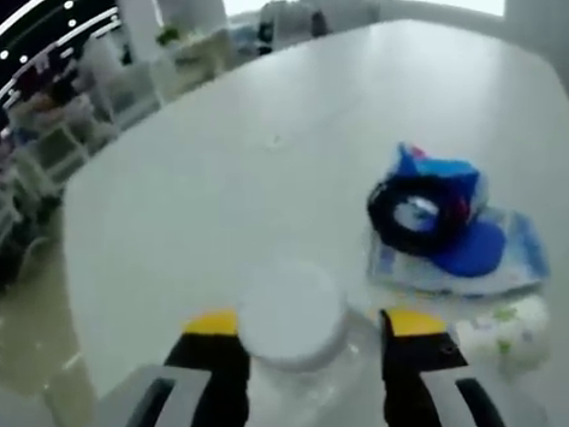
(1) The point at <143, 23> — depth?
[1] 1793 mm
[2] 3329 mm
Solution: 2
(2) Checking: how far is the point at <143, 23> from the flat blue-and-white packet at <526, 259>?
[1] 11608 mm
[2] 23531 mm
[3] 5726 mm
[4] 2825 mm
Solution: 3
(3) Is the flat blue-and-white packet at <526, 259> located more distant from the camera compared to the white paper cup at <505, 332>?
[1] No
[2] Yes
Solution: 2
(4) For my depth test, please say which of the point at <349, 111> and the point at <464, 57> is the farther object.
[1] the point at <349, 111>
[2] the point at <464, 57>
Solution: 2
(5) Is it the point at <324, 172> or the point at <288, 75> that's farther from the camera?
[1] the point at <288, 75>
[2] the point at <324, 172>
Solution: 1
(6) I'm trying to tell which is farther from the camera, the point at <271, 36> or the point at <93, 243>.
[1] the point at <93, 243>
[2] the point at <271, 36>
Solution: 2
